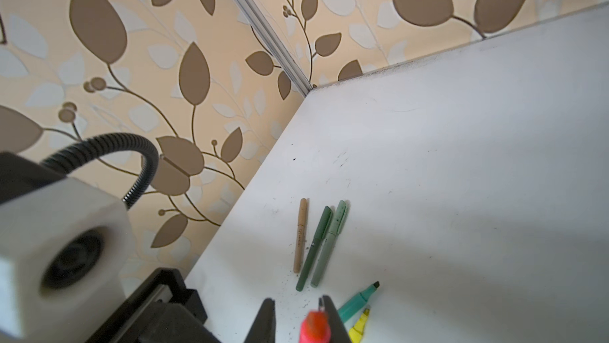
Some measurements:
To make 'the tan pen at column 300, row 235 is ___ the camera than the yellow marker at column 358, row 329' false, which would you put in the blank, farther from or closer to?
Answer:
Closer to.
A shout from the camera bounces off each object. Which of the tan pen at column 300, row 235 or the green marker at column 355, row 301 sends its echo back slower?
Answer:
The tan pen.
